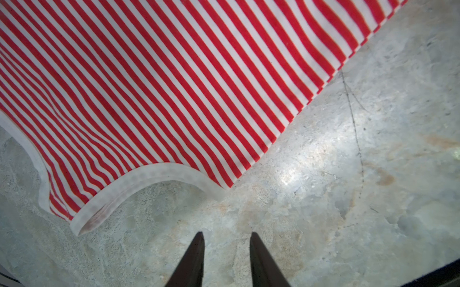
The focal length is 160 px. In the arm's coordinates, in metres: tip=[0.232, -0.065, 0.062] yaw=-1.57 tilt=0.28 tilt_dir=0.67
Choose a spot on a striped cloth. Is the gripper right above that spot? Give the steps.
Striped cloth: pixel (135, 84)
Going straight down, the gripper lands at: (236, 189)
Error right in the picture: about -0.088 m
Error up in the picture: about 0.087 m
Picture right, in the arm's axes = (cos(yaw), sin(yaw)) = (cos(-1.57), sin(-1.57)) = (0.001, -1.000)
Picture up, in the arm's axes = (-sin(yaw), cos(yaw)) = (1.000, 0.001)
Move = error right * picture right + error up * picture up = -0.088 * (0.001, -1.000) + 0.087 * (1.000, 0.001) = (0.087, 0.088) m
Goal = tip + move = (0.232, -0.065) + (0.087, 0.088) = (0.319, 0.023) m
Distance to move = sqrt(0.087^2 + 0.088^2) = 0.124 m
Lined up (within 0.02 m)? 0.124 >= 0.02, so no
